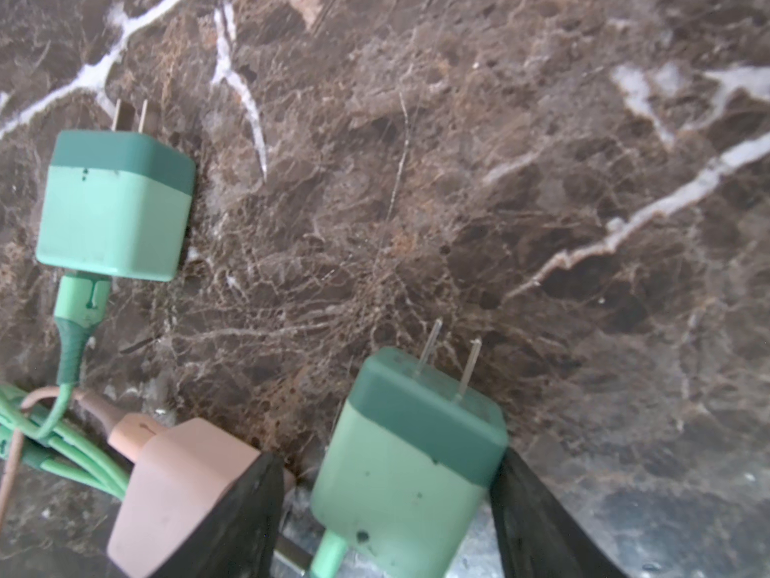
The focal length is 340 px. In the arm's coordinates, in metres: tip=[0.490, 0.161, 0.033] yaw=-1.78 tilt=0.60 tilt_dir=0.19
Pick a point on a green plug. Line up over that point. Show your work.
Green plug: pixel (416, 435)
Going straight down, the gripper lands at: (382, 466)
Offset right in the picture: about 0.012 m
Offset up in the picture: about 0.012 m
Picture right, in the arm's axes = (cos(yaw), sin(yaw)) = (cos(-1.78), sin(-1.78)) = (-0.208, -0.978)
Picture up, in the arm's axes = (-sin(yaw), cos(yaw)) = (0.978, -0.208)
Move = offset right * picture right + offset up * picture up = 0.012 * (-0.208, -0.978) + 0.012 * (0.978, -0.208) = (0.009, -0.014) m
Goal = tip + move = (0.490, 0.161) + (0.009, -0.014) = (0.499, 0.147) m
Distance to move = sqrt(0.009^2 + (-0.014)^2) = 0.017 m
Lined up before moving (within 0.02 m)? 0.017 < 0.02, so yes
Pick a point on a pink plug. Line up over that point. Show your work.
Pink plug: pixel (178, 487)
Going straight down, the gripper lands at: (382, 466)
Offset right in the picture: about -0.061 m
Offset up in the picture: about -0.009 m
Picture right, in the arm's axes = (cos(yaw), sin(yaw)) = (cos(-1.78), sin(-1.78)) = (-0.208, -0.978)
Picture up, in the arm's axes = (-sin(yaw), cos(yaw)) = (0.978, -0.208)
Move = offset right * picture right + offset up * picture up = -0.061 * (-0.208, -0.978) + (-0.009) * (0.978, -0.208) = (0.004, 0.062) m
Goal = tip + move = (0.490, 0.161) + (0.004, 0.062) = (0.494, 0.223) m
Distance to move = sqrt(0.004^2 + 0.062^2) = 0.062 m
Lined up before moving (within 0.02 m)? 0.062 >= 0.02, so no
